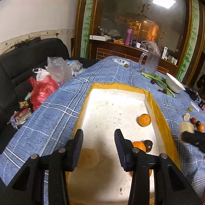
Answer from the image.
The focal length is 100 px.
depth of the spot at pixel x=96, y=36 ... 40 inches
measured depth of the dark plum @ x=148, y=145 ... 7 inches
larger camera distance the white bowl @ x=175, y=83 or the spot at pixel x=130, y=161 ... the white bowl @ x=175, y=83
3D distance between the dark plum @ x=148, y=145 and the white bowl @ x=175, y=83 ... 16 inches
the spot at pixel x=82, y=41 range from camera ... 50 inches
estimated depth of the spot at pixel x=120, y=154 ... 3 inches
